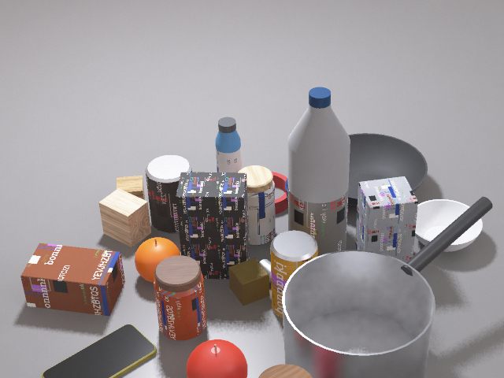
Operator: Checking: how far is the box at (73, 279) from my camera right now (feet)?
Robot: 4.5 ft
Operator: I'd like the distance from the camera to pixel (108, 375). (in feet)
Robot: 4.3 ft
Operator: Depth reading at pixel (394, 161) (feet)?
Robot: 5.4 ft
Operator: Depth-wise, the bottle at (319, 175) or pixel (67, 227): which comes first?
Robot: the bottle at (319, 175)
